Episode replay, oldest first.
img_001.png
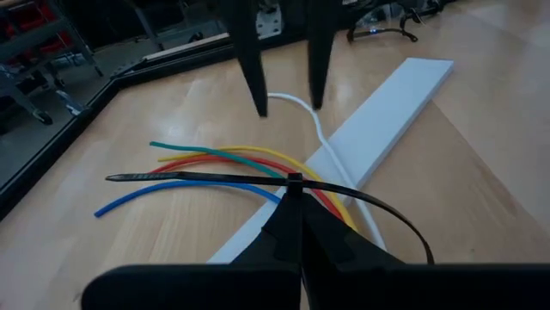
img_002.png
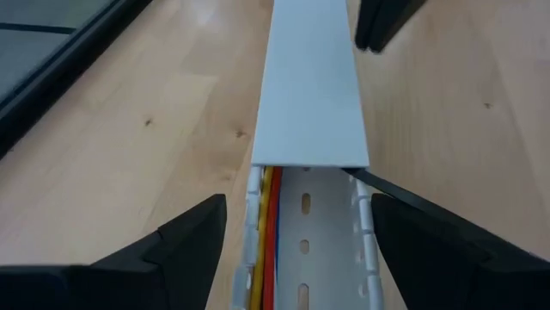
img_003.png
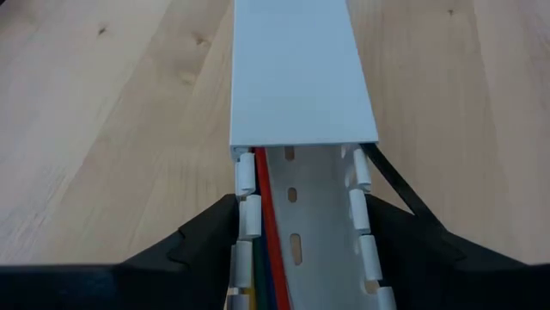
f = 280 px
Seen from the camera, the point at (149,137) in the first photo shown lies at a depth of 36 centimetres.
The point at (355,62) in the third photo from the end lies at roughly 37 centimetres from the camera.
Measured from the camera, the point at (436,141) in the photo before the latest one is 18 centimetres away.
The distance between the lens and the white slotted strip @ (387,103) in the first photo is 28 centimetres.
